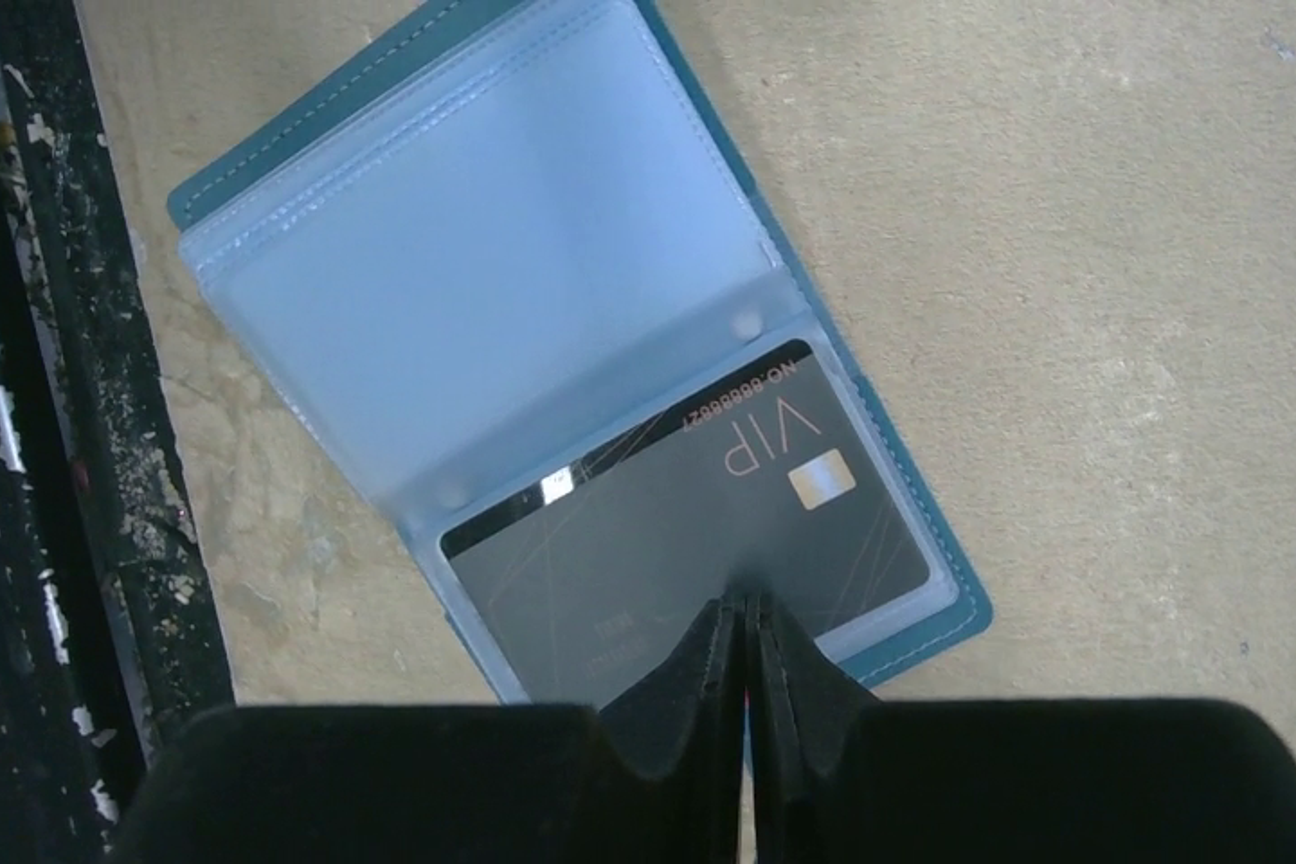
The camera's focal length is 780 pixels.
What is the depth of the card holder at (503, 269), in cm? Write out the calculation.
Real span ≈ 9.9 cm
Opposite edges: (373, 505), (799, 262)
Span in pixels = √((799 − 373)² + (505 − 262)²) = 490 px
Depth = focal length × real span ÷ span in pixels = 780 × 9.9 ÷ 490 = 15.8 cm
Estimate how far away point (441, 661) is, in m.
0.176
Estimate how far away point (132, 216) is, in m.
0.168
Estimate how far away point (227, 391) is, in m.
0.172
